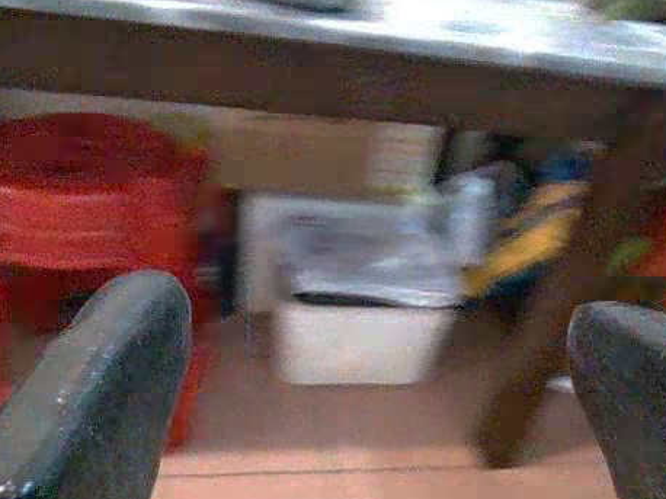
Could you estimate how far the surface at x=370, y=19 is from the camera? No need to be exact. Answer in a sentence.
The depth is 60 centimeters.
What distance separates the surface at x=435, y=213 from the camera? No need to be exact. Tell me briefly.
Looks like 124 centimeters.
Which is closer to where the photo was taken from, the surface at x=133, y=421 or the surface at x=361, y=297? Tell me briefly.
Should be the surface at x=133, y=421.
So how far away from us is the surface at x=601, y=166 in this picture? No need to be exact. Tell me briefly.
Around 78 centimeters.
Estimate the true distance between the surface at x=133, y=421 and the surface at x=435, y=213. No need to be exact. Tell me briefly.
Somewhere around 119 centimeters.
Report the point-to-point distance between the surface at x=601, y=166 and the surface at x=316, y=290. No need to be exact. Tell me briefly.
About 48 centimeters.
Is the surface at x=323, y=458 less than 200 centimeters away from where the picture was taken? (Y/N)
Y
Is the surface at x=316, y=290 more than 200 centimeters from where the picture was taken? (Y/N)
N
